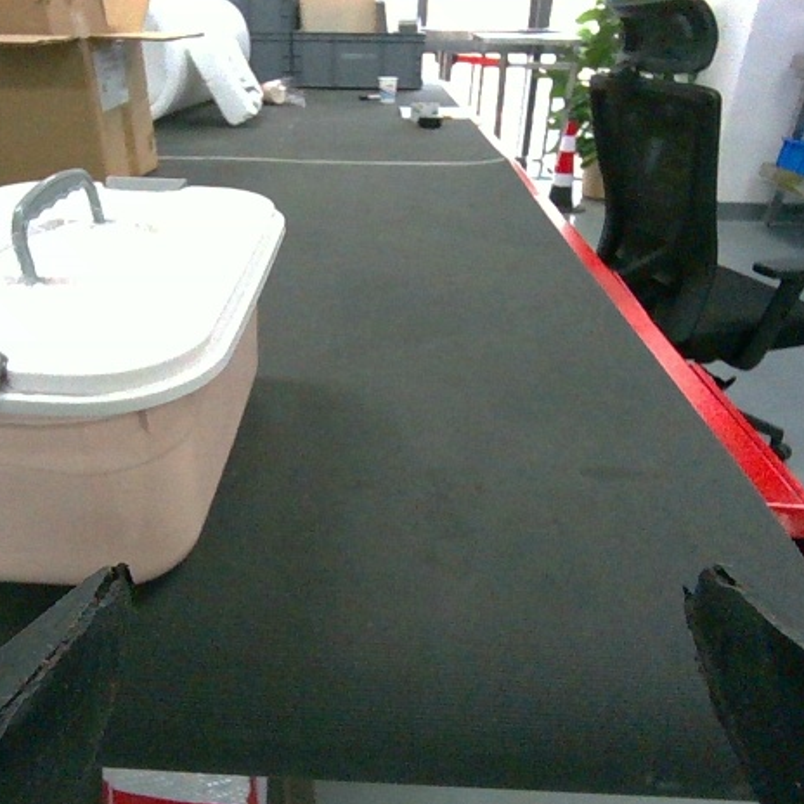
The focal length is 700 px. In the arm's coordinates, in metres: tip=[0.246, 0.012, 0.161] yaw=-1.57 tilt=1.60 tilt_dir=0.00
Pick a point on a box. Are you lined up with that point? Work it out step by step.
Box: pixel (11, 427)
Where the gripper would land, going straight down: below the picture
Error right in the picture ≈ -0.164 m
Error up in the picture ≈ 0.198 m
Picture right, in the arm's axes = (cos(yaw), sin(yaw)) = (cos(-1.57), sin(-1.57)) = (0.001, -1.000)
Picture up, in the arm's axes = (-sin(yaw), cos(yaw)) = (1.000, 0.001)
Move = error right × picture right + error up × picture up = -0.164 × (0.001, -1.000) + 0.198 × (1.000, 0.001) = (0.198, 0.164) m
Goal = tip + move = (0.246, 0.012) + (0.198, 0.164) = (0.444, 0.176) m
Length of the move = √(0.198² + 0.164²) = 0.257 m
Lined up (within 0.02 m)? 0.257 ≥ 0.02, so no
